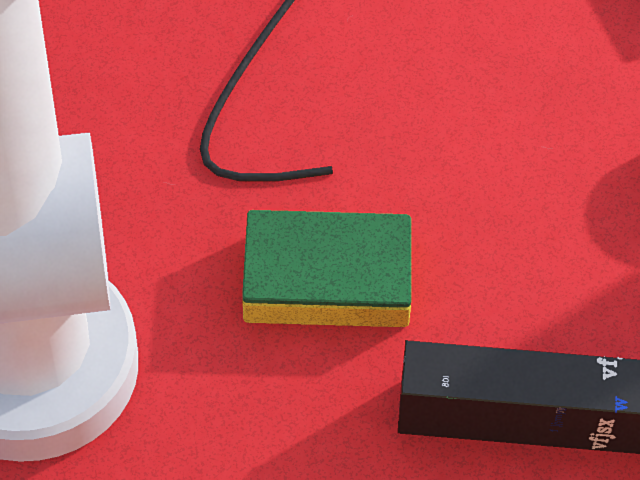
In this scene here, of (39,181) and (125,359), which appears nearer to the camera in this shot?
(39,181)

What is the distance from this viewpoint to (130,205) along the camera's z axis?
1.26 m

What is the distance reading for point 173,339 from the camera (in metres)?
1.20

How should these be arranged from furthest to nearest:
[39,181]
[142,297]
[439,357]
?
[142,297]
[439,357]
[39,181]

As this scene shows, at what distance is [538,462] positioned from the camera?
115.2 centimetres

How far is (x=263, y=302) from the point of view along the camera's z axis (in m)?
1.18

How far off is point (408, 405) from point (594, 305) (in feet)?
0.53

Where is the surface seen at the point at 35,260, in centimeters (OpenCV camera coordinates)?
(-15.3, 1.1, 101.4)

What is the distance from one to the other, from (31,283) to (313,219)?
24.9 cm

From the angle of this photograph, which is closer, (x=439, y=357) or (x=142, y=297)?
(x=439, y=357)

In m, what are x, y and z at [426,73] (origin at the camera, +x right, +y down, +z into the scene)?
(0.075, -0.117, 1.323)

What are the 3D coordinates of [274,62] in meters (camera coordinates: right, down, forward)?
(-0.032, -0.125, 1.327)

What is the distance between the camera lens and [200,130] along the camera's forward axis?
1292 millimetres

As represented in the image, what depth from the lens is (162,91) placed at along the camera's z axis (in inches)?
51.59

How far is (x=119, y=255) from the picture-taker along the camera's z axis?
123.3 centimetres

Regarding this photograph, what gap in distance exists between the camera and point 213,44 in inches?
52.56

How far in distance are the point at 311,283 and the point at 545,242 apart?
16.6cm

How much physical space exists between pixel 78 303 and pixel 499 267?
1.038 feet

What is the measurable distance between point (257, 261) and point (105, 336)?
109 millimetres

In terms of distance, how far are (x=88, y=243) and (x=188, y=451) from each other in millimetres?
193

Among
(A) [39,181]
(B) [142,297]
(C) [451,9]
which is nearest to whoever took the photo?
(A) [39,181]

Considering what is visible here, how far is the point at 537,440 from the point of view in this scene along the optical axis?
1.15 m
